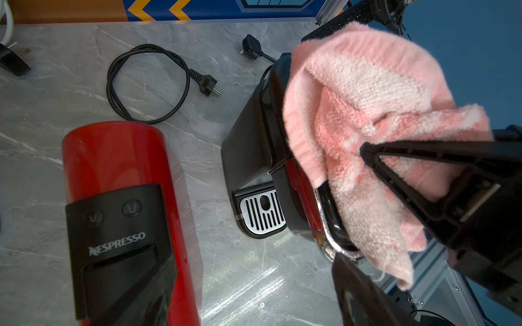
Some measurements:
In the wrist camera image, pointing straight at the pink cloth at (367, 98) requires the gripper to move up.
For alignment with the pink cloth at (367, 98), the direction of travel is right.
With respect to the fingers, the red Nespresso machine at (112, 157) is located on the left.
For the fingers to line up with the black coffee machine at (251, 147), the hand should shift 0.2 inches left.
The along-axis distance from the fingertips to the red Nespresso machine at (112, 157) works out to 2.6 inches.
